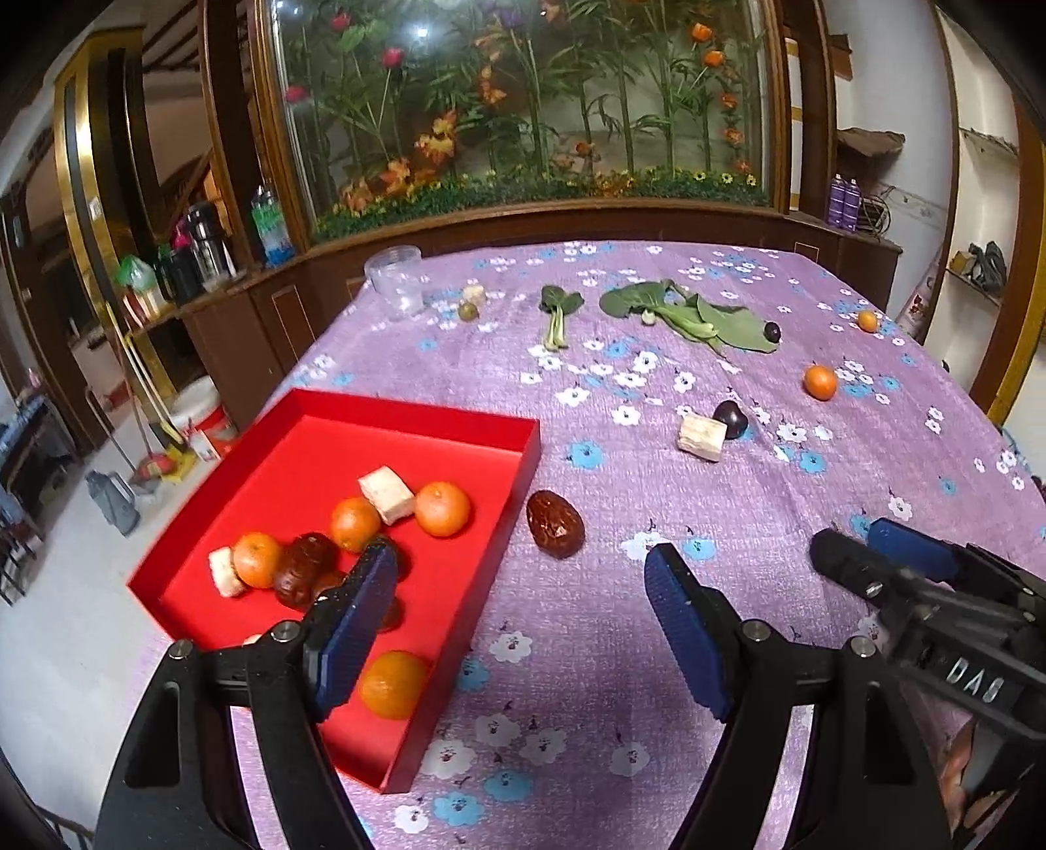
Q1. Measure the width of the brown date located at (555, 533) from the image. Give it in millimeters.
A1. 28 millimeters

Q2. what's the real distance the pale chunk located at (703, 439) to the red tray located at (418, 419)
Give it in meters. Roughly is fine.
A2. 0.21 meters

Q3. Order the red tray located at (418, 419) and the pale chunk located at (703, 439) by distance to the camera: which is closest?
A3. the pale chunk

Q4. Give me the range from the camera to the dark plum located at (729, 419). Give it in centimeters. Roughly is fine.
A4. 27 centimeters

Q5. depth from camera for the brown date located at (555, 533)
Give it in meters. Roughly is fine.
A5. 0.21 meters

